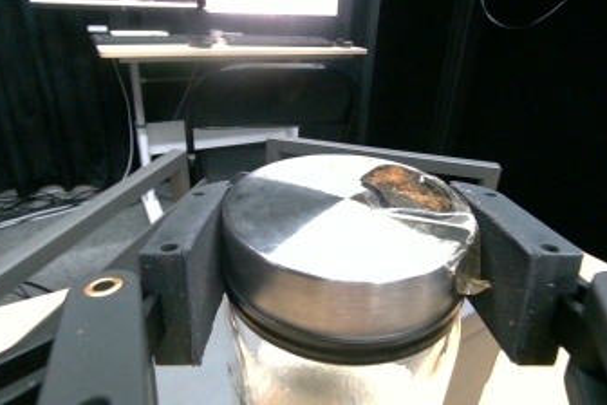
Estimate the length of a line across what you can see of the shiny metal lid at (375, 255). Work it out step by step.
Real span ≈ 4.6 cm
Endpoints: (226, 255), (463, 255)
Span in the image = 463 − 226 = 237 px
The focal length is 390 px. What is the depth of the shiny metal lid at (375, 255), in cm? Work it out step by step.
Depth = focal length × real span / span in the image = 390 × 4.6 / 237 = 7.6 cm
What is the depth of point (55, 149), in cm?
198.8
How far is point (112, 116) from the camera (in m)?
2.051
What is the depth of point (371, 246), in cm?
7.4
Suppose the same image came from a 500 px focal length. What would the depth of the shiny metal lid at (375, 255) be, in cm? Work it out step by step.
Depth = focal length × real span / span in the image = 500 × 4.6 / 237 = 9.7 cm
